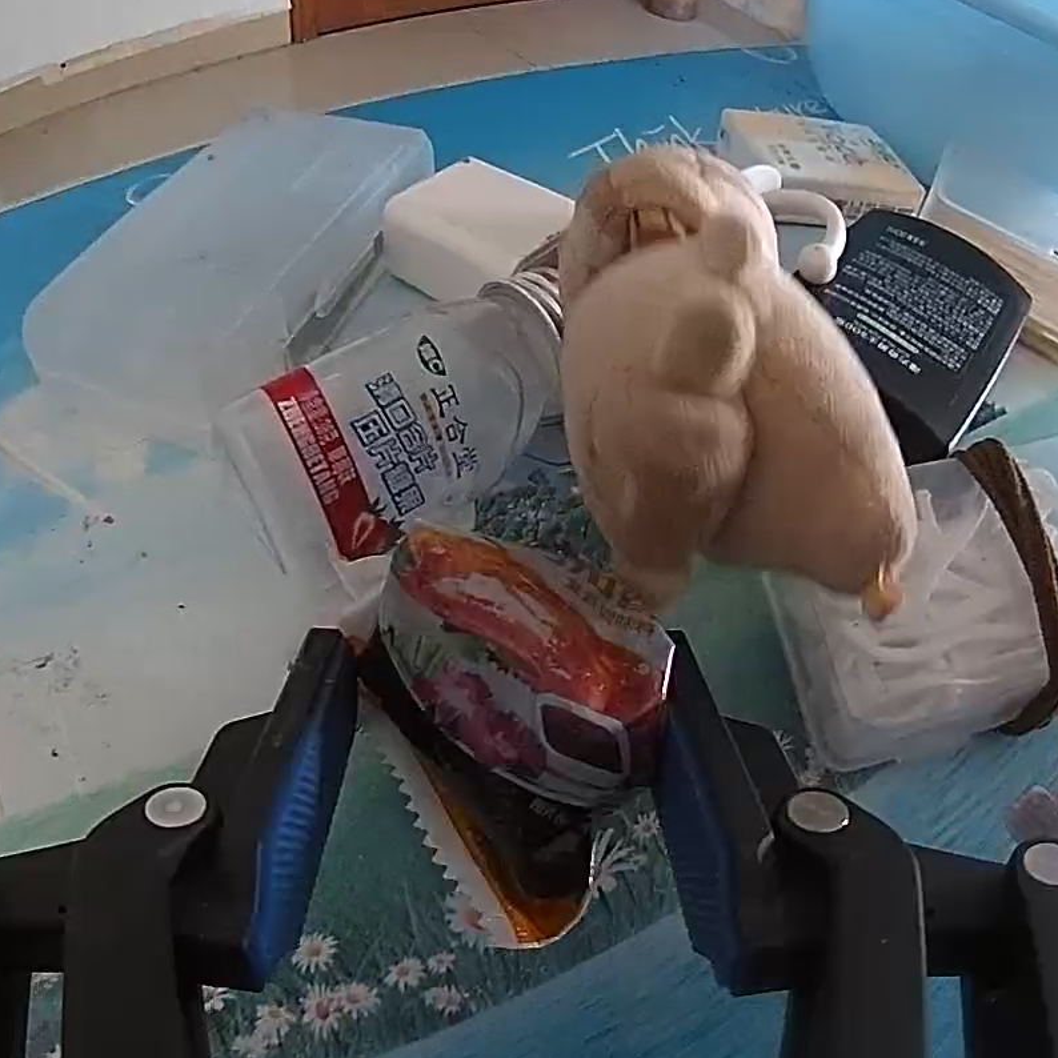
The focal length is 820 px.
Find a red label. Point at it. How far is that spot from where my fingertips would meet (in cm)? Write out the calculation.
Where the fingertips would meet: pixel (489, 654), depth ≈ 13.1 cm
Red label: pixel (319, 441), depth ≈ 14.0 cm
Forward = object depth - fingertip depth = 14.0 - 13.1 = 0.9 cm
Right of the fingertips ≈ -2.9 cm
Down from the fingertips ≈ -3.5 cm
Total distance = √(forward² + right² + down²) = √(0.9² + (-2.9)² + (-3.5)²) = 4.6 cm
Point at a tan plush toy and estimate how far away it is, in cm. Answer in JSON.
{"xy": [725, 423], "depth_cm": 10.0}
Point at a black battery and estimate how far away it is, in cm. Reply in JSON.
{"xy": [933, 315], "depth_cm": 18.8}
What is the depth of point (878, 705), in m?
0.12
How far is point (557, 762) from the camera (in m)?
0.09
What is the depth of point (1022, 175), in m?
0.23
